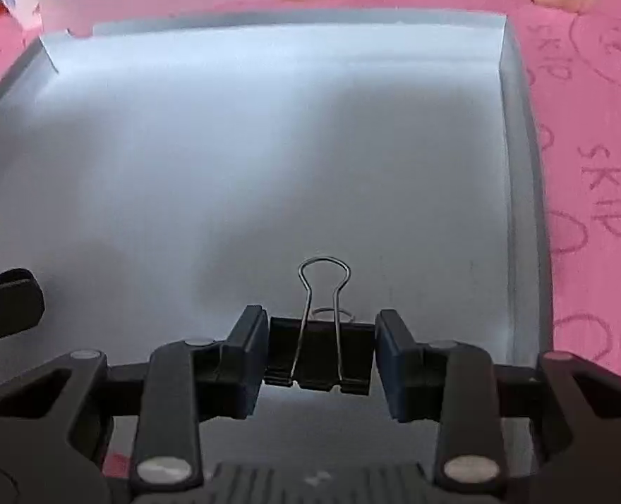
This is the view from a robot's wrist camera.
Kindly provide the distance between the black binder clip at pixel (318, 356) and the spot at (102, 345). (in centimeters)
About 11.5 cm
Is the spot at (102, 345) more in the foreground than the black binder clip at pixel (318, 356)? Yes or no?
No
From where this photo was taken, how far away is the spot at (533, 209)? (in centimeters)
About 17.5 cm
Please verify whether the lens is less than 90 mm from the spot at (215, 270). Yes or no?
No
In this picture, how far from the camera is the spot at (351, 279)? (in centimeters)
About 20.4 cm
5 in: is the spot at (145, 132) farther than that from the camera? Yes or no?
Yes
